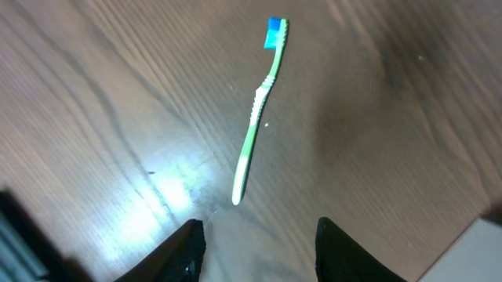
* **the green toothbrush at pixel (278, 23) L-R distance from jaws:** 2.5 cm right
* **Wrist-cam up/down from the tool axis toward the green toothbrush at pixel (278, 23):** up
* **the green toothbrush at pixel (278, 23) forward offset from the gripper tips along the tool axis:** 20.3 cm
